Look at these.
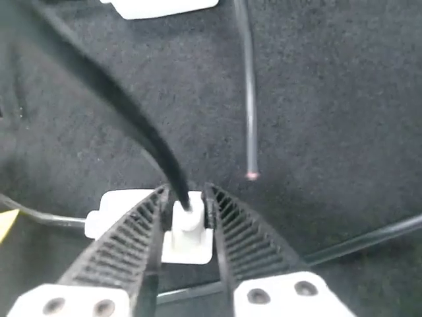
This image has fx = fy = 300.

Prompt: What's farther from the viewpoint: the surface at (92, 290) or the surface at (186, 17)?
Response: The surface at (186, 17) is further.

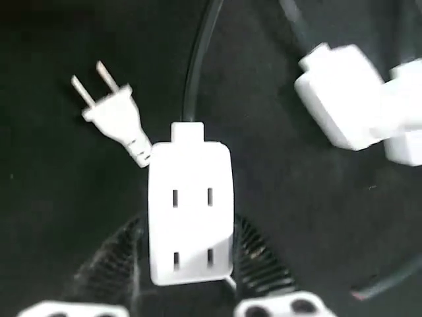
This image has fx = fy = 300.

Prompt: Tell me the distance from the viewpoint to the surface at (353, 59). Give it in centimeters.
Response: Close to 14.3 centimetres.

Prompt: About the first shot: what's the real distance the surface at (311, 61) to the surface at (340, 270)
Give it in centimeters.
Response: roughly 9.2 centimetres

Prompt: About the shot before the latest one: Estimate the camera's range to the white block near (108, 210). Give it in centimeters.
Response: 12.7 centimetres.

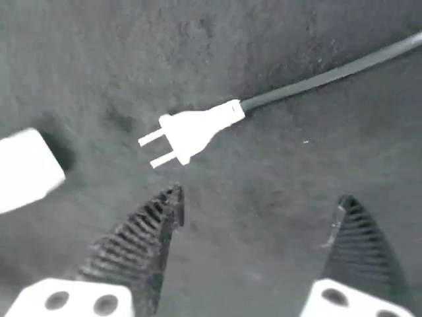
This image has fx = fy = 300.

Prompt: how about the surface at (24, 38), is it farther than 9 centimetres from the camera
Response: Yes

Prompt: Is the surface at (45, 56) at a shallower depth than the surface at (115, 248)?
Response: No

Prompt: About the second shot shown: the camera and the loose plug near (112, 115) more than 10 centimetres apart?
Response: Yes

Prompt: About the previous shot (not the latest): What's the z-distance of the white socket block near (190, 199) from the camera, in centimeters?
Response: Maybe 10.4 centimetres.

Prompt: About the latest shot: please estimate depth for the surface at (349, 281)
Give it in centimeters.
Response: I'd estimate 8.0 centimetres.

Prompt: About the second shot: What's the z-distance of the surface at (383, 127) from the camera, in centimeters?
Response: Roughly 15.1 centimetres.

